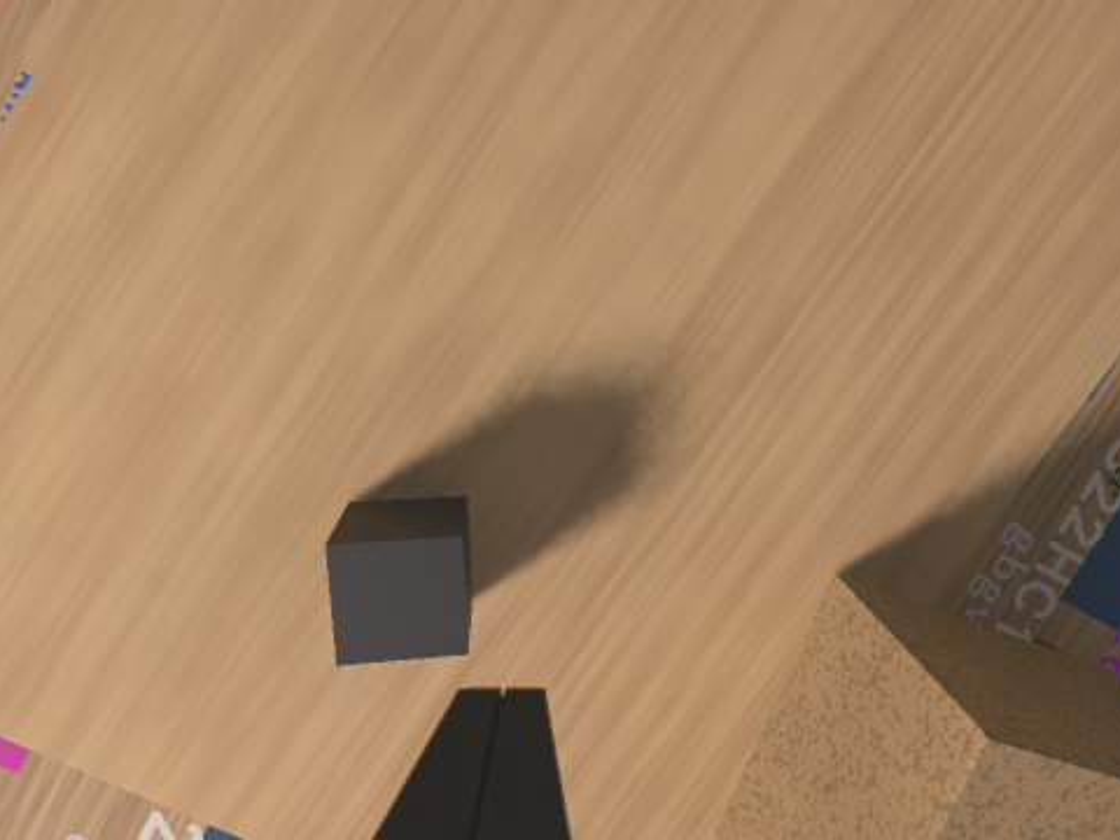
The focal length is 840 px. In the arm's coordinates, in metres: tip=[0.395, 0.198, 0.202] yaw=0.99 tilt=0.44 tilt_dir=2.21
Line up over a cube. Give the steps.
Cube: at (400, 579)
Where the gripper would land: (505, 460)
Error right in the picture: about -0.024 m
Error up in the picture: about -0.020 m
Picture right, in the arm's axes = (cos(yaw), sin(yaw)) = (cos(0.99), sin(0.99)) = (0.549, 0.836)
Picture up, in the arm's axes = (-sin(yaw), cos(yaw)) = (-0.836, 0.549)
Move = error right * picture right + error up * picture up = -0.024 * (0.549, 0.836) + (-0.020) * (-0.836, 0.549) = (0.004, -0.031) m
Target = tip + move = (0.395, 0.198) + (0.004, -0.031) = (0.399, 0.167) m
Distance to move = sqrt(0.004^2 + (-0.031)^2) = 0.031 m
Already lined up (within 0.02 m)? 0.031 >= 0.02, so no
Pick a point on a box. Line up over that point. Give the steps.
Box: at (981, 743)
Where the gripper would land: (505, 460)
Error right in the picture: about 0.094 m
Error up in the picture: about -0.040 m
Picture right, in the arm's axes = (cos(yaw), sin(yaw)) = (cos(0.99), sin(0.99)) = (0.549, 0.836)
Picture up, in the arm's axes = (-sin(yaw), cos(yaw)) = (-0.836, 0.549)
Move = error right * picture right + error up * picture up = 0.094 * (0.549, 0.836) + (-0.040) * (-0.836, 0.549) = (0.085, 0.057) m
Target = tip + move = (0.395, 0.198) + (0.085, 0.057) = (0.480, 0.255) m
Distance to move = sqrt(0.085^2 + 0.057^2) = 0.102 m
Already lined up (within 0.02 m)? 0.102 >= 0.02, so no
